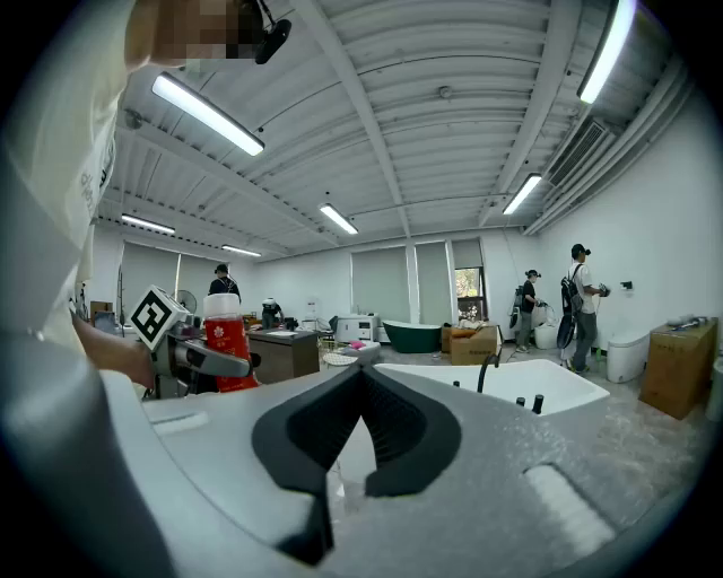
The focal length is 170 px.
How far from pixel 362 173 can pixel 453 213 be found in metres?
2.138

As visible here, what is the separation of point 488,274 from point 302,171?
160.59 inches

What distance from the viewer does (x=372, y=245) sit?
4338 millimetres

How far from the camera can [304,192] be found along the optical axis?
240.5 cm

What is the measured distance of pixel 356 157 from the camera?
1.774m

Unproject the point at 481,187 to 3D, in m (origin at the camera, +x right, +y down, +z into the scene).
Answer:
(1.931, -1.595, 2.193)

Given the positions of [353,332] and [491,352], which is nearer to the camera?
[491,352]

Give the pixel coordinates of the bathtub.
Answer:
(510,391)

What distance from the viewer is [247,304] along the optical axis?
520.9cm

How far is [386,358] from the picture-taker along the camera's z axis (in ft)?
10.215

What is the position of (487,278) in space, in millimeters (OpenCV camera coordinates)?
(2808, -191, 3321)

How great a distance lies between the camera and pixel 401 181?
2243 millimetres

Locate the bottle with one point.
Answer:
(227, 346)

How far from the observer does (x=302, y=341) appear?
1736mm

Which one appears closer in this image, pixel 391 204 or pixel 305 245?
pixel 391 204

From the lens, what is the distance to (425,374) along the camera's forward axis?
3.922 ft

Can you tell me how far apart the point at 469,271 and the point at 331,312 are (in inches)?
144.42

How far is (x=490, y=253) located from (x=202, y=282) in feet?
25.572
